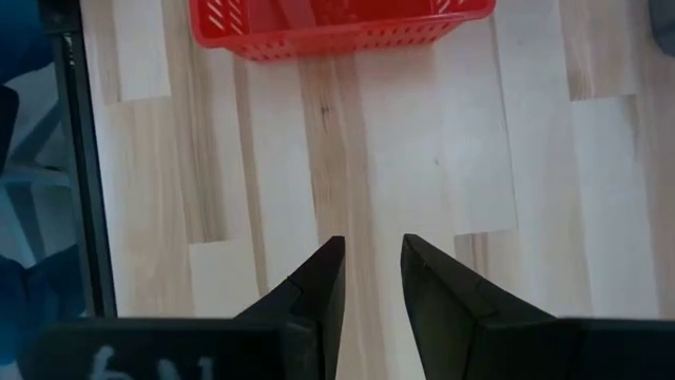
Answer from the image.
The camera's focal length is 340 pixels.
- Please tell me the depth of the spot at [631, 283] as seen from the camera. Round it. Don't use digits.
- twenty-two centimetres
- Relative to the camera, is the basket near [339, 27] nearer than the spot at [479, 52]? Return a boolean.
- true
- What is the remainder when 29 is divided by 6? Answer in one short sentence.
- The remainder is 5.
- Distance of the spot at [422, 36] from the lens? Round it. Don't use digits.
- twenty centimetres
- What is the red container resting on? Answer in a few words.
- a wooden surface
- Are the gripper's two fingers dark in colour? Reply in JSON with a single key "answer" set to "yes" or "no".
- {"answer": "yes"}
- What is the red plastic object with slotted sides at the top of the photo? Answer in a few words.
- a plastic basket
